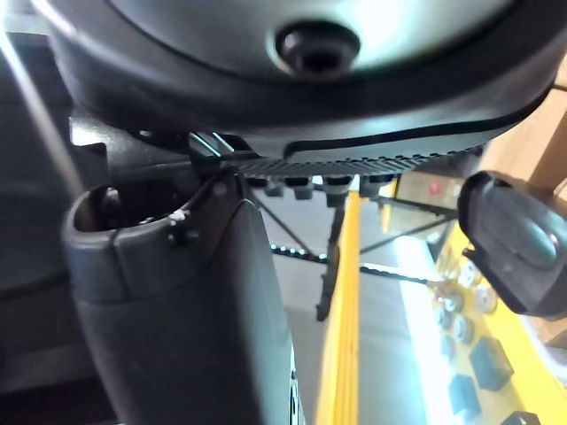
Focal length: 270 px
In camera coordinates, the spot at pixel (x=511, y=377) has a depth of 678 millimetres.
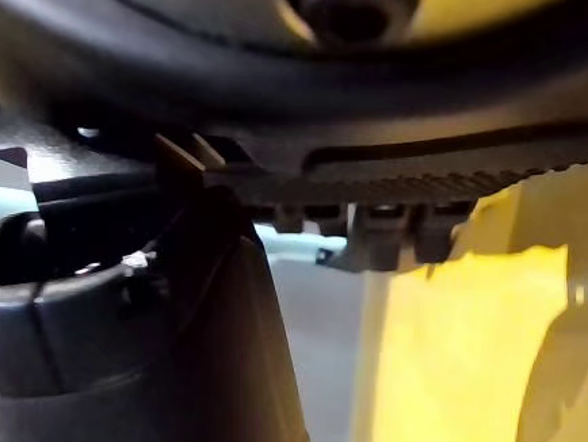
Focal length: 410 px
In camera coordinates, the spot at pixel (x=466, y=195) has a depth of 68 millimetres.
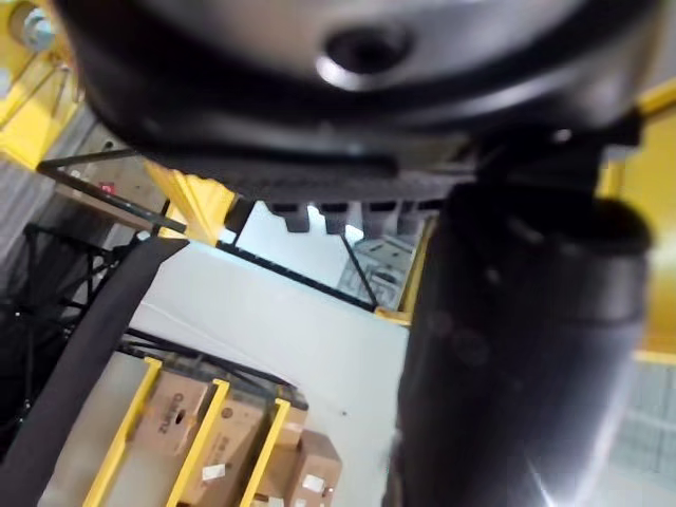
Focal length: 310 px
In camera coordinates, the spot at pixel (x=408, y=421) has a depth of 64 millimetres.
